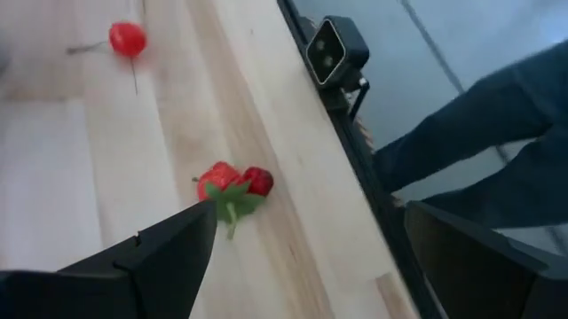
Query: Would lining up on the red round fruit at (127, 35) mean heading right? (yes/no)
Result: no
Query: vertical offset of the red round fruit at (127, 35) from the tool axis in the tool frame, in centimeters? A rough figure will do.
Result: up: 7
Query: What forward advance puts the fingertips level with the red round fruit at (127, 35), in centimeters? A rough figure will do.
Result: 13
